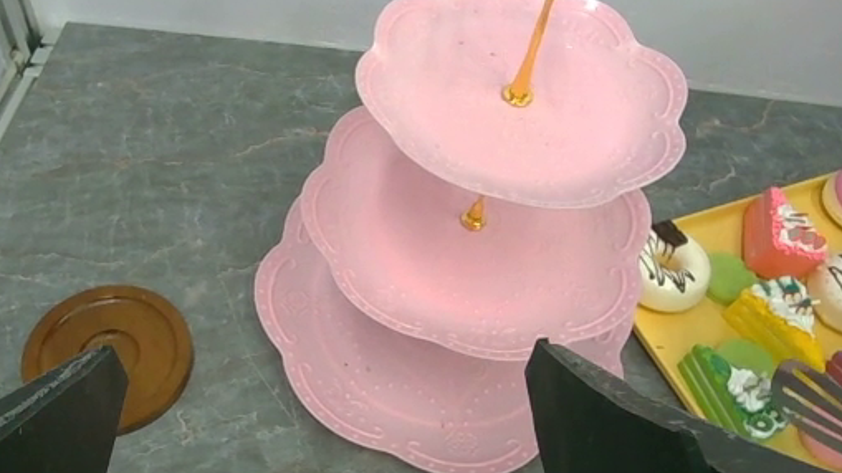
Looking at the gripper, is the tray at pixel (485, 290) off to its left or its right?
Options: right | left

right

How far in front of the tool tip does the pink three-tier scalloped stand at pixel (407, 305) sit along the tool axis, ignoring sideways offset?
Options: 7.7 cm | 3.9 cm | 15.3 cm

15.3 cm

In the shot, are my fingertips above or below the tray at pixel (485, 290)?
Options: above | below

below

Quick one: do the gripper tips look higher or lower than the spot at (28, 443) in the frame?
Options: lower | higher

higher

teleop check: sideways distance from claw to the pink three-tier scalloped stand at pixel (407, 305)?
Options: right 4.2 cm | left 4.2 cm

right 4.2 cm

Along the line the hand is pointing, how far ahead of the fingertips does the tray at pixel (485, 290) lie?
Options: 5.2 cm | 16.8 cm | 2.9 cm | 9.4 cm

16.8 cm

